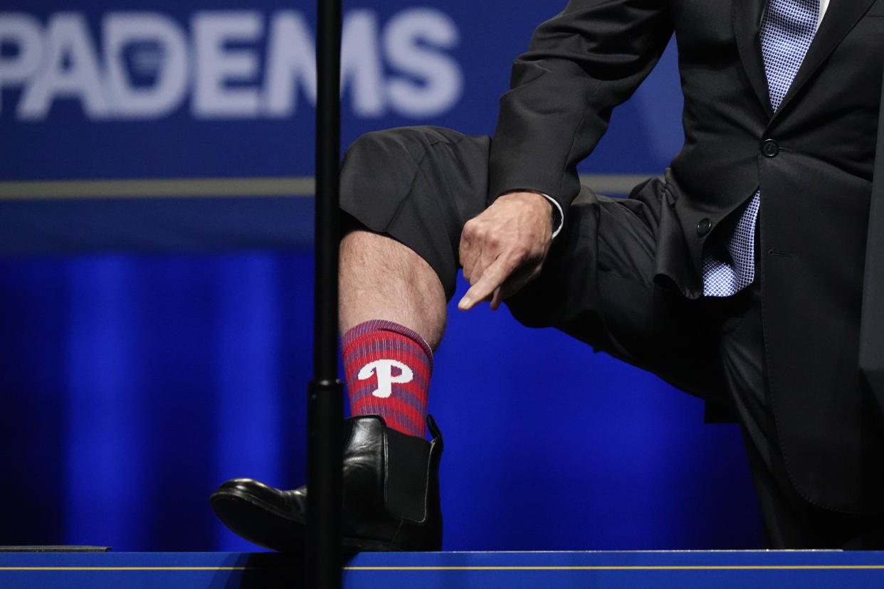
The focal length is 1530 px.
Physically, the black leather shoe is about 1 foot in length.
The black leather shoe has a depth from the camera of 6 feet.
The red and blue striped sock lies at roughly 7 feet from the camera.
